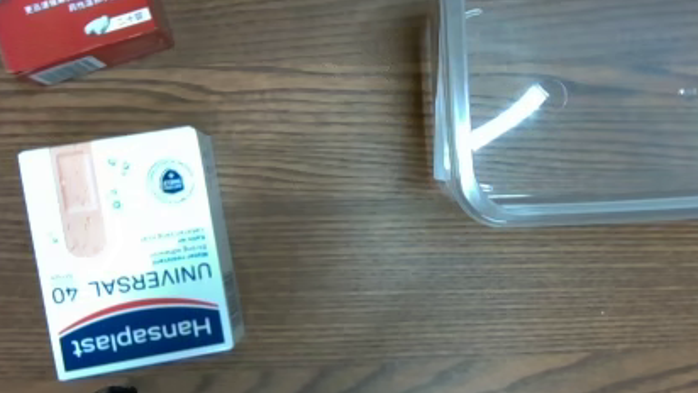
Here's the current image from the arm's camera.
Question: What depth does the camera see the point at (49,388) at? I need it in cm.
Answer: 29.3 cm or so.

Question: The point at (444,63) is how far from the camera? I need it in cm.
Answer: I'd estimate 21.1 cm.

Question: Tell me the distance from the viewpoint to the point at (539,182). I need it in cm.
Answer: 30.1 cm from the camera.

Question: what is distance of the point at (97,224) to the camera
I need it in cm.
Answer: The depth is 26.3 cm.

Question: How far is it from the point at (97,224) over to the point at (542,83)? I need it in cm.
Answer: Close to 23.9 cm.

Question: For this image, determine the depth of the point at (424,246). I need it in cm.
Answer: Roughly 29.9 cm.

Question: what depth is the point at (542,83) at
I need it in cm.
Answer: Approximately 30.2 cm.

